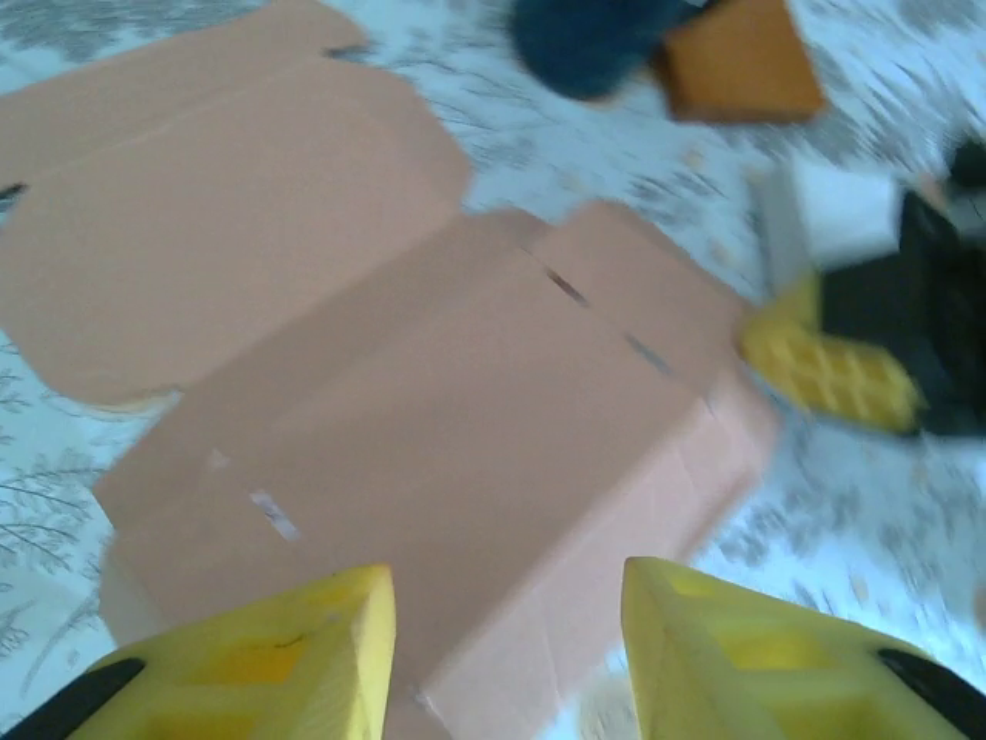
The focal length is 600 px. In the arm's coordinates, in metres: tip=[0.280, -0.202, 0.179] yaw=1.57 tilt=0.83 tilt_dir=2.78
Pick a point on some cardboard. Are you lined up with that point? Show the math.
Cardboard: pixel (501, 404)
Spot straight below the gripper: (362, 575)
Offset right in the picture ≈ 0.041 m
Offset up in the picture ≈ 0.061 m
Picture right, in the arm's axes = (cos(yaw), sin(yaw)) = (cos(1.57), sin(1.57)) = (0.001, 1.000)
Picture up, in the arm's axes = (-sin(yaw), cos(yaw)) = (-1.000, 0.001)
Move = offset right × picture right + offset up × picture up = 0.041 × (0.001, 1.000) + 0.061 × (-1.000, 0.001) = (-0.061, 0.041) m
Goal = tip + move = (0.280, -0.202) + (-0.061, 0.041) = (0.219, -0.161) m
Distance to move = √((-0.061)² + 0.041²) = 0.073 m
Lined up (within 0.02 m)? 0.073 ≥ 0.02, so no
